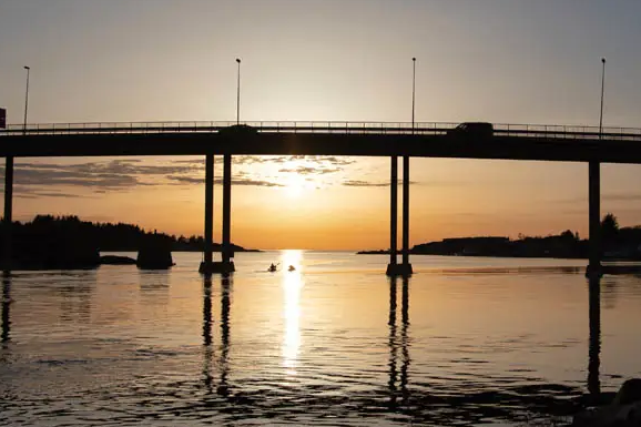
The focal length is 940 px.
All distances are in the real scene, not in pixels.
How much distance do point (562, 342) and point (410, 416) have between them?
17783 millimetres

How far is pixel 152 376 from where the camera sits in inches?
1039

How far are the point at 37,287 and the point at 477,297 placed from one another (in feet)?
124

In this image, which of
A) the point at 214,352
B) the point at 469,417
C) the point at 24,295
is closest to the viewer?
the point at 469,417

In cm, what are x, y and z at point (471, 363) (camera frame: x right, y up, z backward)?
(479, -475, -2941)

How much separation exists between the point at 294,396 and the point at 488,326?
902 inches

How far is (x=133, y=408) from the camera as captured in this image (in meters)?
20.8

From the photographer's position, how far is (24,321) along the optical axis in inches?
1801

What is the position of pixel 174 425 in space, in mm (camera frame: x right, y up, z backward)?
(-2768, -4106, -18751)

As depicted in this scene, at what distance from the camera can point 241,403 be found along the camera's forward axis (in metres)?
21.6

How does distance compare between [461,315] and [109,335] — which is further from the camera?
[461,315]

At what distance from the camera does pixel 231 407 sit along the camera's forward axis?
20991 millimetres

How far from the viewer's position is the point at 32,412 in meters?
20.4

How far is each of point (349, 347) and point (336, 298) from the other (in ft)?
119

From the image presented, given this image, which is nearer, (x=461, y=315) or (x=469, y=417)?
(x=469, y=417)

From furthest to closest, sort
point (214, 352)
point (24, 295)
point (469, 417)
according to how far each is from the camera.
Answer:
point (24, 295) → point (214, 352) → point (469, 417)

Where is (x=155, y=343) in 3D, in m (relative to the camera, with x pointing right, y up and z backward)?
(-6.00, -4.83, -36.00)

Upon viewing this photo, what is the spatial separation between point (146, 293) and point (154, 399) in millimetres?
54766

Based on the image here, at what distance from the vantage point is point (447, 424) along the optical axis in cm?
1883

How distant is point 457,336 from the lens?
127ft

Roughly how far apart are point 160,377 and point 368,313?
2901cm

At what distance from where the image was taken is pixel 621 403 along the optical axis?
15.7 metres

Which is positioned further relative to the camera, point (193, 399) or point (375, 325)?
point (375, 325)
